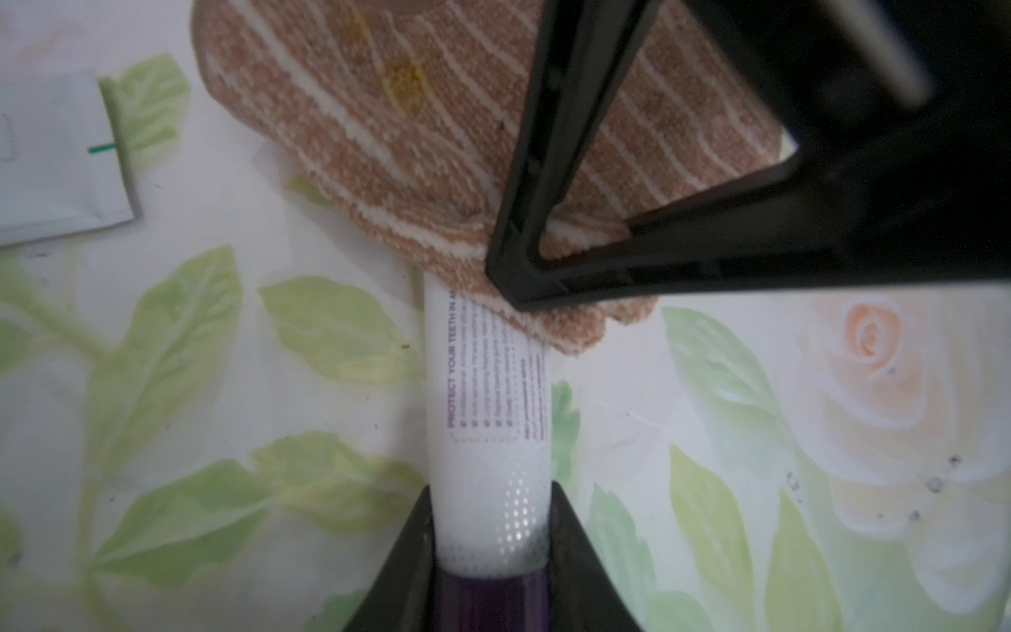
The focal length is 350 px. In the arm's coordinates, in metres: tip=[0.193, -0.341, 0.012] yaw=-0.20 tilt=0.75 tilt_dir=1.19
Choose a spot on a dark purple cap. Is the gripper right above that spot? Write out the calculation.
Dark purple cap: at (475, 604)
Where the gripper would land: (498, 508)
Error right in the image ≈ -0.008 m
Error up in the image ≈ -0.011 m
Image right, in the arm's axes = (cos(yaw), sin(yaw)) = (cos(-0.20), sin(-0.20)) = (0.980, -0.199)
Image up, in the arm's axes = (-sin(yaw), cos(yaw)) = (0.199, 0.980)
Move = error right * image right + error up * image up = -0.008 * (0.980, -0.199) + (-0.011) * (0.199, 0.980) = (-0.010, -0.009) m
Target = tip + move = (0.193, -0.341) + (-0.010, -0.009) = (0.183, -0.350) m
Length of the move = sqrt((-0.010)^2 + (-0.009)^2) = 0.013 m
Lined up (within 0.02 m)? 0.013 < 0.02, so yes
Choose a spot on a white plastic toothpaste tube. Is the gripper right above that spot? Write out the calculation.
White plastic toothpaste tube: at (489, 417)
Where the gripper would land: (498, 508)
Error right in the image ≈ -0.005 m
Error up in the image ≈ 0.023 m
Image right, in the arm's axes = (cos(yaw), sin(yaw)) = (cos(-0.20), sin(-0.20)) = (0.980, -0.199)
Image up, in the arm's axes = (-sin(yaw), cos(yaw)) = (0.199, 0.980)
Move = error right * image right + error up * image up = -0.005 * (0.980, -0.199) + 0.023 * (0.199, 0.980) = (0.000, 0.024) m
Target = tip + move = (0.193, -0.341) + (0.000, 0.024) = (0.193, -0.317) m
Length of the move = sqrt(0.000^2 + 0.024^2) = 0.024 m
Lined up (within 0.02 m)? 0.024 >= 0.02, so no
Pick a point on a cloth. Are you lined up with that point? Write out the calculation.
Cloth: at (398, 86)
Where the gripper would land: (498, 508)
Error right in the image ≈ -0.031 m
Error up in the image ≈ 0.108 m
Image right, in the arm's axes = (cos(yaw), sin(yaw)) = (cos(-0.20), sin(-0.20)) = (0.980, -0.199)
Image up, in the arm's axes = (-sin(yaw), cos(yaw)) = (0.199, 0.980)
Move = error right * image right + error up * image up = -0.031 * (0.980, -0.199) + 0.108 * (0.199, 0.980) = (-0.009, 0.112) m
Target = tip + move = (0.193, -0.341) + (-0.009, 0.112) = (0.184, -0.229) m
Length of the move = sqrt((-0.009)^2 + 0.112^2) = 0.112 m
Lined up (within 0.02 m)? 0.112 >= 0.02, so no
